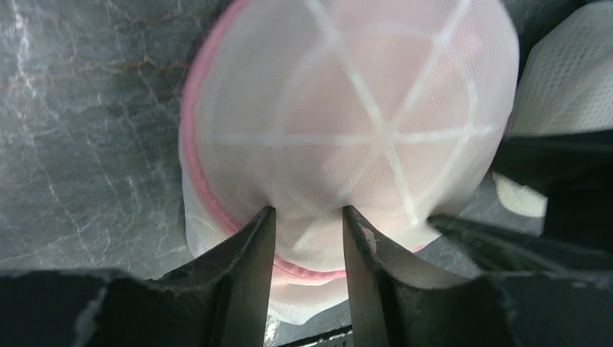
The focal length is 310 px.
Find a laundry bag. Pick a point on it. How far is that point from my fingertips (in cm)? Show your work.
Where the fingertips would meet: at (307, 213), depth: about 14.9 cm
Laundry bag: at (348, 94), depth: about 12.2 cm
Ahead = object depth - fingertip depth = 12.2 - 14.9 = -2.7 cm
Right of the fingertips: about 1.6 cm
Down from the fingertips: about -5.0 cm
Total distance = sqrt(ahead^2 + right^2 + down^2) = sqrt((-2.7)^2 + 1.6^2 + (-5.0)^2) = 5.9 cm
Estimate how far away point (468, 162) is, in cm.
15.6
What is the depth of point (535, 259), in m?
0.14
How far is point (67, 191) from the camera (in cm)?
12.4
